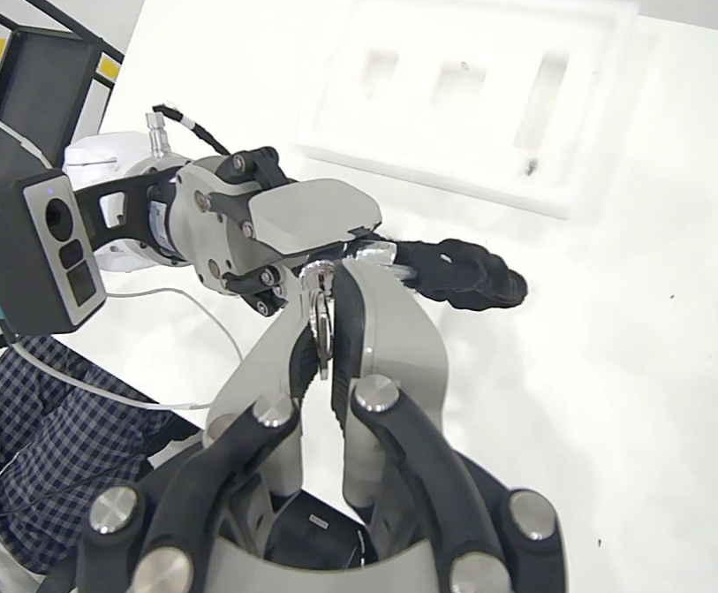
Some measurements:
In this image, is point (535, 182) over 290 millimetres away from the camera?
Yes

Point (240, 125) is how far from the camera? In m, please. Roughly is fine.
Roughly 0.54 metres

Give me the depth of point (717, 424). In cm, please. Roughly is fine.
Roughly 38 centimetres

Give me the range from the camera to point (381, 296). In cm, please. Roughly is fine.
Roughly 11 centimetres

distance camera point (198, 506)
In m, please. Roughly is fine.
Roughly 0.06 metres

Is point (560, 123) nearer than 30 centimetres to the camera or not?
No

